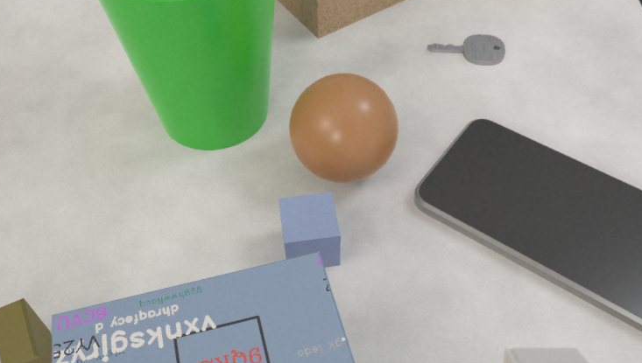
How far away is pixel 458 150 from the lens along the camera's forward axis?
350mm

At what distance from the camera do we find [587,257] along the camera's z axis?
1.005 ft

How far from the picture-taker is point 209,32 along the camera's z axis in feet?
0.950

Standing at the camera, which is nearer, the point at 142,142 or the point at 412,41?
the point at 142,142

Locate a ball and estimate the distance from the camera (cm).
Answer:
(343, 128), 30.6 cm

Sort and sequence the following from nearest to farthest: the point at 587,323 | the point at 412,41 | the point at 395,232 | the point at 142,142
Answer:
the point at 587,323 → the point at 395,232 → the point at 142,142 → the point at 412,41

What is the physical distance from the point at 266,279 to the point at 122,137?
19.1 centimetres

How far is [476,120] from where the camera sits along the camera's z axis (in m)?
0.364

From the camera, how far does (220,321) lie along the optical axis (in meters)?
0.209

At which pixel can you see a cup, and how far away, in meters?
(198,52), 0.298 meters

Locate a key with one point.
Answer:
(476,49)

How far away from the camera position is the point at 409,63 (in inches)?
16.04

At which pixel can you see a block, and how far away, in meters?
(15,347), 0.254 meters

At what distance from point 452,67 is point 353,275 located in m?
0.163

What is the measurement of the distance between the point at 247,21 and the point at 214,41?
0.72 inches

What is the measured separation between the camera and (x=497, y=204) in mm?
327

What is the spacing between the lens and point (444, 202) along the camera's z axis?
12.92 inches

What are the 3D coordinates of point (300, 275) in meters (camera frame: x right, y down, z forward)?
(-0.007, 0.032, 0.219)

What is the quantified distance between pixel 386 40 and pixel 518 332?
0.212 metres

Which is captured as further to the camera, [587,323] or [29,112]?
[29,112]

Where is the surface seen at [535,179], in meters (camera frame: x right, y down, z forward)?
(0.112, -0.001, 0.336)

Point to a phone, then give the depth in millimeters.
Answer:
(566, 225), 318 millimeters
